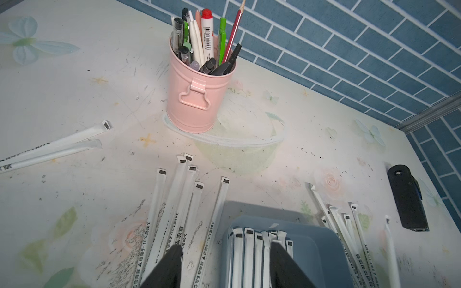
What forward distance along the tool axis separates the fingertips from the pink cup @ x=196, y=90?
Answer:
16.1 centimeters
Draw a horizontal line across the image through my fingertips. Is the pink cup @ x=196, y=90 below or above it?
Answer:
above
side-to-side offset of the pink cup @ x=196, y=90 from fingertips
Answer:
left by 3.8 centimeters
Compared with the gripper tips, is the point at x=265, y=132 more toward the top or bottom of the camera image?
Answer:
top
